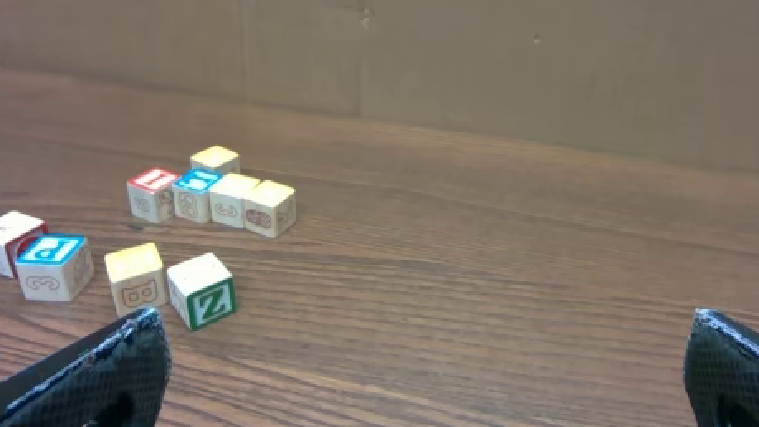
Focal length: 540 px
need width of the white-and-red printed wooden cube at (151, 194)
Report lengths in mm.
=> Edge to edge, the white-and-red printed wooden cube at (151, 194) spans 34 mm.
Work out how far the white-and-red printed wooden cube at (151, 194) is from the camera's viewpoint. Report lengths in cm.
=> The white-and-red printed wooden cube at (151, 194) is at a depth of 41.5 cm.
